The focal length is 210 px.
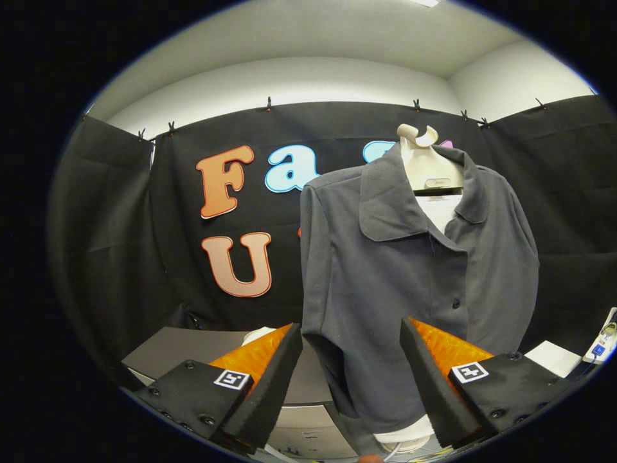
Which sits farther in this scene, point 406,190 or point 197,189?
point 197,189

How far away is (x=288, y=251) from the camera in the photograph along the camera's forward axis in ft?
3.00

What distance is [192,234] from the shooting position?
0.90 meters

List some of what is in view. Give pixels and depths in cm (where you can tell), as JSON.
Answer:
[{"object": "dark grey collared shirt", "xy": [407, 270], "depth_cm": 25.6}, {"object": "white sheet", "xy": [552, 357]}, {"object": "cream hanger stand", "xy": [423, 164]}, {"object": "blue button", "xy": [599, 348]}]

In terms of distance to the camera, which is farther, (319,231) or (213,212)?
(213,212)

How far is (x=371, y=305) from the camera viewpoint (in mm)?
256

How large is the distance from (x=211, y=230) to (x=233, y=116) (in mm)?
663

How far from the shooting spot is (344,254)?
0.894 ft

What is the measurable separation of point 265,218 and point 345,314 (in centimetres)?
70.9

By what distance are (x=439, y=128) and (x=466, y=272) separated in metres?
1.13

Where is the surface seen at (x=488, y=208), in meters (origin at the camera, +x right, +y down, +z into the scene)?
(0.307, -0.049, 0.255)

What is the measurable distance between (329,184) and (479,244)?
10.53 inches

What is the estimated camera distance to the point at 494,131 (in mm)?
829

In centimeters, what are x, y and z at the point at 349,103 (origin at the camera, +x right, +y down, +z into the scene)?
(17.1, -76.8, 86.9)

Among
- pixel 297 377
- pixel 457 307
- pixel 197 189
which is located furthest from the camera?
pixel 197 189

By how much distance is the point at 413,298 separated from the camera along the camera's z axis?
25.0cm

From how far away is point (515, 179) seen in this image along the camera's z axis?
766 millimetres

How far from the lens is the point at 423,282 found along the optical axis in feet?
0.82
